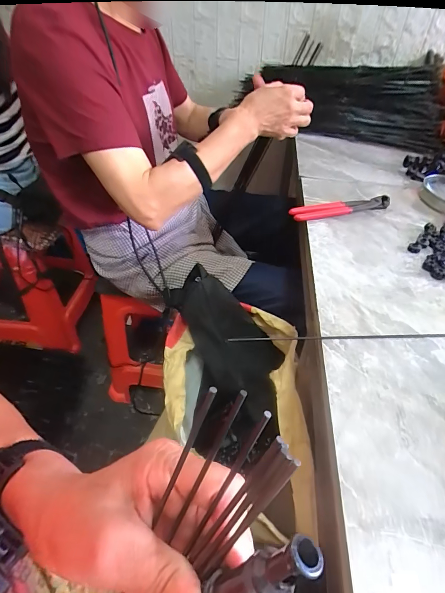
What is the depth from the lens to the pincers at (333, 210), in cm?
61.9
